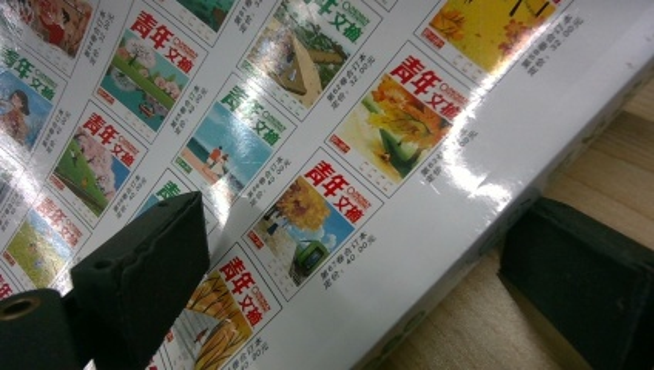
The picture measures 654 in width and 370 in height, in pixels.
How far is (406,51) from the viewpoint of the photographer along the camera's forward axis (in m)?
0.09

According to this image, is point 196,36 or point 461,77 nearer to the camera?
point 461,77

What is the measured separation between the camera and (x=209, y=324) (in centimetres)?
9.4

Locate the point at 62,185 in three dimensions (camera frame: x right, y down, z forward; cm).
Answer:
(-10.4, 0.0, 13.1)

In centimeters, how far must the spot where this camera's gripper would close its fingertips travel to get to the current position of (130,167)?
7.8

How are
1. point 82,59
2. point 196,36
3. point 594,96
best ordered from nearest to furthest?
point 594,96 → point 196,36 → point 82,59

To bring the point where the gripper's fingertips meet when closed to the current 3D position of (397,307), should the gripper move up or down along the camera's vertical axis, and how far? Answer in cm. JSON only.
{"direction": "down", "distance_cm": 2.0}

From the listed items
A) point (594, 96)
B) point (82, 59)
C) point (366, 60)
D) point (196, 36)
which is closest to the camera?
point (594, 96)

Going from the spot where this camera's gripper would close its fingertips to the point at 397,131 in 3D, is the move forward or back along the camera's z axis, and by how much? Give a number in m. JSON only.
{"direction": "back", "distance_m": 0.028}

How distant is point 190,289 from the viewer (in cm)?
8.0

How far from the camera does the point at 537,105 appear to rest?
2.83 inches

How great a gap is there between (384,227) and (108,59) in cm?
12.3

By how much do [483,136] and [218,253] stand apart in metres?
0.08

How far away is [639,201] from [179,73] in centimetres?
14.6

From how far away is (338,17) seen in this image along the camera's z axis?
0.309ft

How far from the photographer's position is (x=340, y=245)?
0.08 meters

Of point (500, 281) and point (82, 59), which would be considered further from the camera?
point (82, 59)

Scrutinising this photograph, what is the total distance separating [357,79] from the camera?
0.09 meters

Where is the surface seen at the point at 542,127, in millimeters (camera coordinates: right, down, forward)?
(46, -12, 71)

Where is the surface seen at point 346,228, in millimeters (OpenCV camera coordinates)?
(5, 11, 84)

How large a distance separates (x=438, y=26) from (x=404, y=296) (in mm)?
66

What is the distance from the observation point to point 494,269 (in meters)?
0.10

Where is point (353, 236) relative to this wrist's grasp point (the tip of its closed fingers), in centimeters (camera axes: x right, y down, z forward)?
(-0.2, 0.6, -3.0)

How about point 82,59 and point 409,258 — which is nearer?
point 409,258

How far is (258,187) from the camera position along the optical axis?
9.7 cm

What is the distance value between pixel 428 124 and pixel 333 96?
0.03 metres

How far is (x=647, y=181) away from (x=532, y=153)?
0.184 feet
